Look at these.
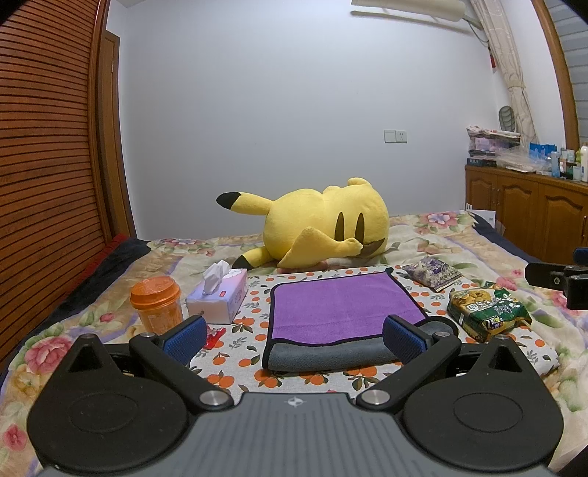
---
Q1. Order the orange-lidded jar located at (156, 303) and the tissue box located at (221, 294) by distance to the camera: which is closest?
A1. The orange-lidded jar is closer to the camera.

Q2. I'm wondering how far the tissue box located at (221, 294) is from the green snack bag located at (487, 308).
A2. My estimate is 19.7 inches.

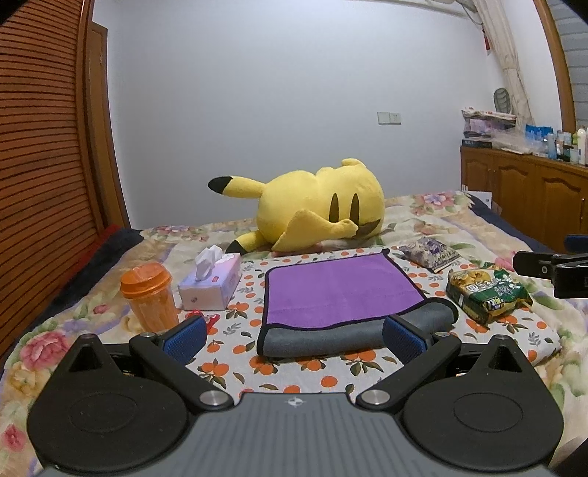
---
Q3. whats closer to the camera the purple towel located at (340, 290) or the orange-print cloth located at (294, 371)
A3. The orange-print cloth.

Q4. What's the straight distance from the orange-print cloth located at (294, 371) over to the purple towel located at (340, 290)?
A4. About 8.6 inches apart.

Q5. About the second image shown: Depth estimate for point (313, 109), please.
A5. Maybe 63.9 inches.

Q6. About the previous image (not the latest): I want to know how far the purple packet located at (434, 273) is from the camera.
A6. Maybe 22.9 inches.

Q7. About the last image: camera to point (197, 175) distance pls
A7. Roughly 68.8 inches.

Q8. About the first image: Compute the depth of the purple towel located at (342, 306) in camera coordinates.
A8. The depth is 21.3 inches.

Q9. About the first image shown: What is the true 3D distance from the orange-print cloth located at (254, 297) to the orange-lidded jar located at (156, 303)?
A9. approx 11.4 inches

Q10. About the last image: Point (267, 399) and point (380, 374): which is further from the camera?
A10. Point (380, 374) sits farther back.

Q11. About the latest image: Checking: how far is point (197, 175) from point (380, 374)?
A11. Somewhere around 69.9 inches.

